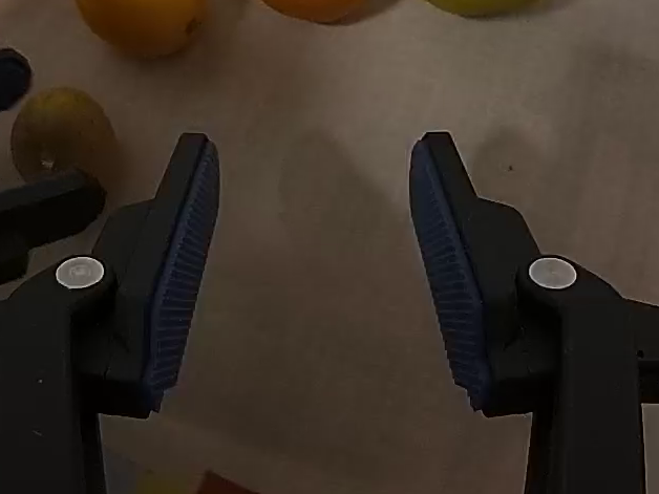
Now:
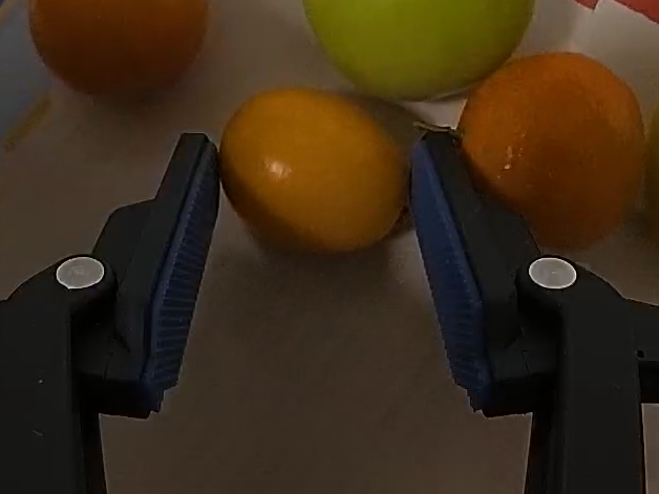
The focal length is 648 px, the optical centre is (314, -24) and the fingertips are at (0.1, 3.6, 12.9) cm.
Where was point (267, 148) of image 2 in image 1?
out of view
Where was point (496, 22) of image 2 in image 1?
out of view
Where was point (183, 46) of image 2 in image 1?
out of view
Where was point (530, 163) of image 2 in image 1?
out of view
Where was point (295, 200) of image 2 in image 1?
[127, 9]
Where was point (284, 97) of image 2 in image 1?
out of view
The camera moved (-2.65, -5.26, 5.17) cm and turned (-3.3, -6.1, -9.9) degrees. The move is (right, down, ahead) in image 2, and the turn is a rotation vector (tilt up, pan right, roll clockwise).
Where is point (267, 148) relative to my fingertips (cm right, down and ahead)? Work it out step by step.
Same point in image 1: out of view, so can't triangulate
Depth ≈ 11.4 cm
Right of the camera = (x − centre x) × depth ÷ focal length = (267 − 314) × 11.4 ÷ 648 = -0.8 cm
Down from the camera = (y − centre y) × depth ÷ focal length = (148 − (-24)) × 11.4 ÷ 648 = 3.0 cm
From the fingertips = (right, down, depth) − fingertips = (-0.8, 3.0, 11.4) − (0.1, 3.6, 12.9) = (-0.9, -0.6, -1.5) cm
Is that point where the fingertips would close? yes
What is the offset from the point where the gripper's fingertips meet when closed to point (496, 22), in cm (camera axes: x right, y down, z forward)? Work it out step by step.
Same point in image 1: out of view, so can't triangulate
Depth ≈ 12.0 cm
Right of the camera = (x − centre x) × depth ÷ focal length = (496 − 314) × 12.0 ÷ 648 = 3.4 cm
Down from the camera = (y − centre y) × depth ÷ focal length = (22 − (-24)) × 12.0 ÷ 648 = 0.9 cm
From the fingertips = (right, down, depth) − fingertips = (3.4, 0.9, 12.0) − (0.1, 3.6, 12.9) = (3.3, -2.7, -0.9) cm
Is that point where the fingertips would close? no
